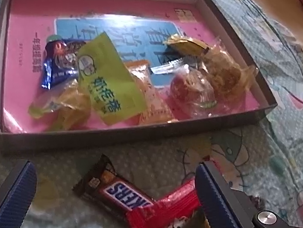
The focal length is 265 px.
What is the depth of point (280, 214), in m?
0.220
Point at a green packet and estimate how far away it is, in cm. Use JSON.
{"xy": [109, 84], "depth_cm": 22.7}
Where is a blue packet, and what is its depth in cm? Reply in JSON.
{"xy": [58, 64], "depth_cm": 24.3}
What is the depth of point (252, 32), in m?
0.409
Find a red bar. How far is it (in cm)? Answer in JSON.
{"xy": [166, 219], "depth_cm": 17.0}
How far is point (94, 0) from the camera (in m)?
0.348
